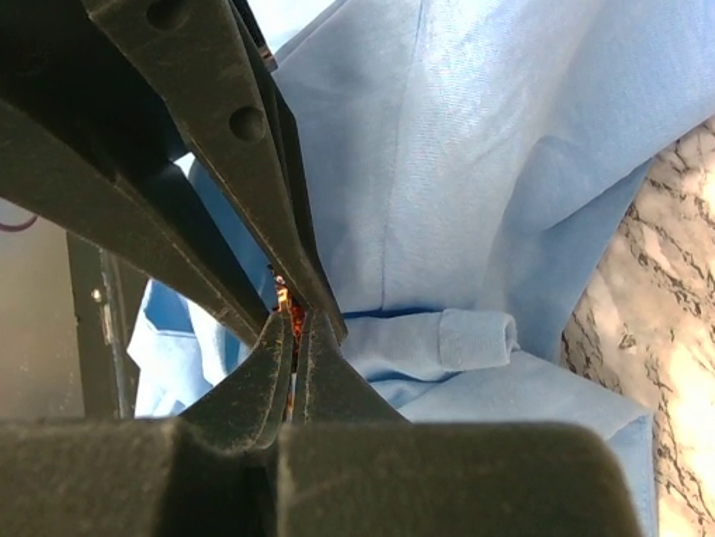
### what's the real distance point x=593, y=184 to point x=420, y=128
3.2 inches

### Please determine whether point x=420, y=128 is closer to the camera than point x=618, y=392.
yes

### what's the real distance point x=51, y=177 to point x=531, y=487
4.3 inches

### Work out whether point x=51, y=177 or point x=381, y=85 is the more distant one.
point x=381, y=85

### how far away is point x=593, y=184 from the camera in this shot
8.1 inches

